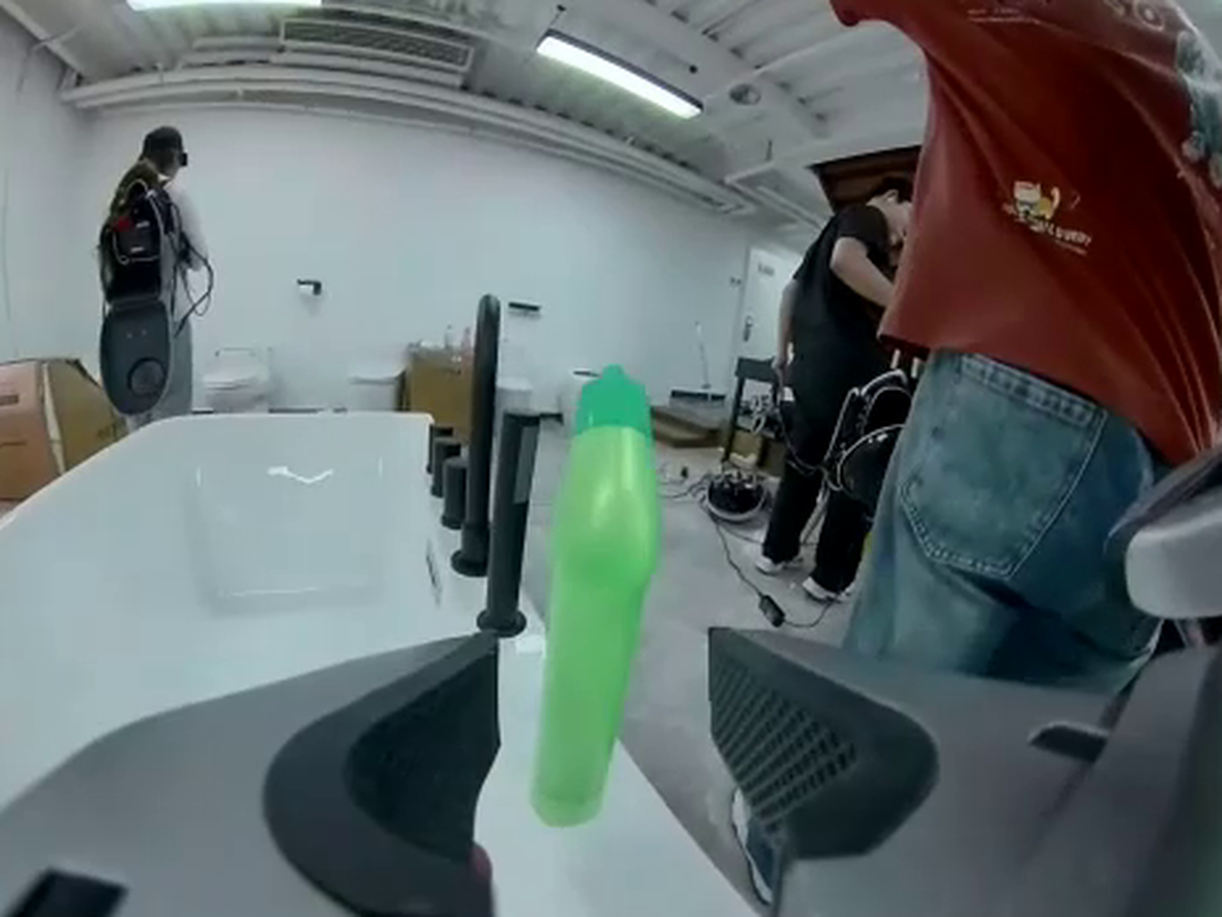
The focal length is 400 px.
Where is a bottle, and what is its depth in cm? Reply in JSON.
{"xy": [599, 594], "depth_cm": 12.9}
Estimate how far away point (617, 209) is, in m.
3.338
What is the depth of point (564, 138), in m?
2.613
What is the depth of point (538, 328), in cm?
332.0
